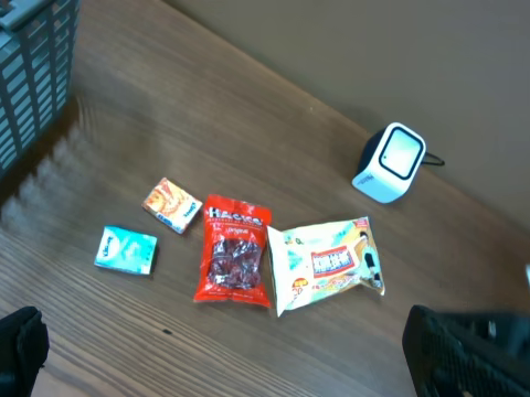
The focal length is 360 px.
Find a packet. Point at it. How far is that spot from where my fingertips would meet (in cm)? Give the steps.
Where the fingertips would meet: pixel (222, 325), depth ~ 9.5 cm
Packet: pixel (325, 258), depth ~ 57.1 cm
Forward = object depth - fingertip depth = 57.1 - 9.5 = 47.6 cm
Right of the fingertips ~ 15.9 cm
Down from the fingertips ~ 6.1 cm
Distance = sqrt(forward**2 + right**2 + down**2) = sqrt(47.6**2 + 15.9**2 + 6.1**2) = 50.6 cm
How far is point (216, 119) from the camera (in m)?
0.633
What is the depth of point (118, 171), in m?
0.546
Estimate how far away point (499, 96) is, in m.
0.579
